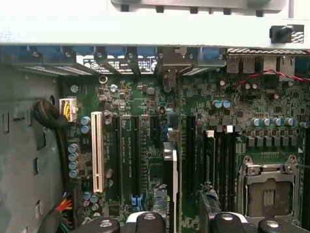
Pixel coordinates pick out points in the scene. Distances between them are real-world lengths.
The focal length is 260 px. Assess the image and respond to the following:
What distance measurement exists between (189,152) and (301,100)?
14.6 cm

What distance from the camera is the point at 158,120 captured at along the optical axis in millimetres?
287

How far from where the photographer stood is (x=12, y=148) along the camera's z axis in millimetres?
191

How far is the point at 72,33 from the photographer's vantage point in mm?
132

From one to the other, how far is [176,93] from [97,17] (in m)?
0.163

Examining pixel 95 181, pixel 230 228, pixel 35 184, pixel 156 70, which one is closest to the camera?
pixel 230 228

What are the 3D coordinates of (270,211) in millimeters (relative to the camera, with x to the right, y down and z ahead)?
(138, 114, 297)

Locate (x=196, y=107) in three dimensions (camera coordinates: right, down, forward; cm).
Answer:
(4.7, -1.1, 28.7)

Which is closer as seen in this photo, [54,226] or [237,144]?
[54,226]

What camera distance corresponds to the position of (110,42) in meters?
0.133

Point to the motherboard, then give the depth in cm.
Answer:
(251, 122), 28.9 cm

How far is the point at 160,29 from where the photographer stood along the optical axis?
133mm

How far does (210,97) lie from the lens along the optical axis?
11.30 inches

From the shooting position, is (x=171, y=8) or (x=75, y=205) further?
(x=171, y=8)

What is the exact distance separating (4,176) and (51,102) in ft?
0.345

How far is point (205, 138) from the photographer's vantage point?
281 millimetres

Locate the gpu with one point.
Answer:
[170, 181]

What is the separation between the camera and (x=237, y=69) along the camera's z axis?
270 millimetres

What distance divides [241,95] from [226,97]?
0.017 m
